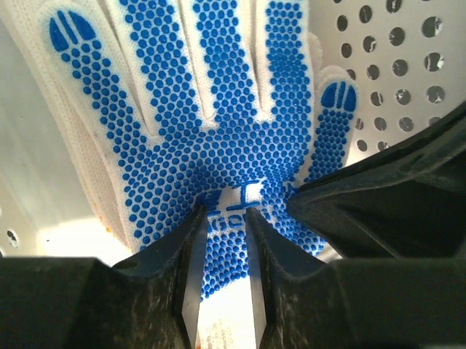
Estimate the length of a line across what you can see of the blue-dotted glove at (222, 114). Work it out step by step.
Real span: about 13.4 cm
Endpoints: (99, 158), (344, 73)
Apparent span = sqrt((344 - 99)^2 + (158 - 73)^2) = 259 px
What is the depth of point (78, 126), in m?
0.124
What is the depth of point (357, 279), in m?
0.032
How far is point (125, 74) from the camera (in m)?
0.122
